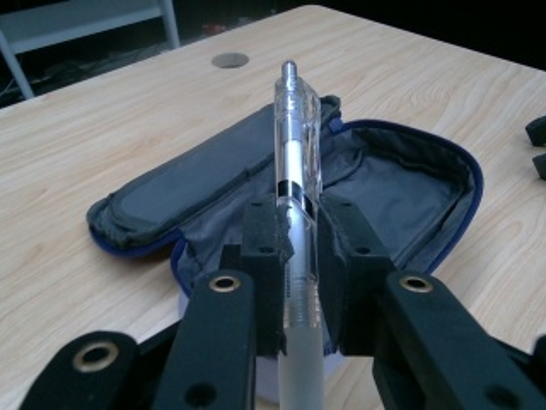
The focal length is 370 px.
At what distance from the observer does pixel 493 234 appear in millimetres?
273

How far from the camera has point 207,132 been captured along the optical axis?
370 mm

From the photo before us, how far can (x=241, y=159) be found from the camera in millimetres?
283

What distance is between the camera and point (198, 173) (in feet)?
0.93

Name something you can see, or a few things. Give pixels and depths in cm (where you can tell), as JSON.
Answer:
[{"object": "clear plastic pen", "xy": [296, 146]}, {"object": "open grey pencil case", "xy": [376, 183], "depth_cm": 30.0}]

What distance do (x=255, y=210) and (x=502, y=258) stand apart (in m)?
0.23

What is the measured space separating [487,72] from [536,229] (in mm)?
264

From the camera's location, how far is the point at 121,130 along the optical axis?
0.37 m

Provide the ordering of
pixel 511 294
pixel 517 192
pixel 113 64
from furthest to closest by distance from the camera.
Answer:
pixel 113 64 → pixel 517 192 → pixel 511 294

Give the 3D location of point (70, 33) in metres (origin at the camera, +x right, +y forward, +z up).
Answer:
(-0.899, 1.604, 0.762)

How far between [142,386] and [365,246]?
50 millimetres

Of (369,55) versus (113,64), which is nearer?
(369,55)

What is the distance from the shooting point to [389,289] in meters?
0.07

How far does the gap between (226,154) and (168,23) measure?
1.83 metres

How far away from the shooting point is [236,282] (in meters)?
0.07

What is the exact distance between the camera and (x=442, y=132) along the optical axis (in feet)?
1.20

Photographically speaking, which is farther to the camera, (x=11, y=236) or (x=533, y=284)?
(x=11, y=236)

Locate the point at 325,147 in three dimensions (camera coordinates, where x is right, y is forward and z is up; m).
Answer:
(0.042, 0.301, 0.046)
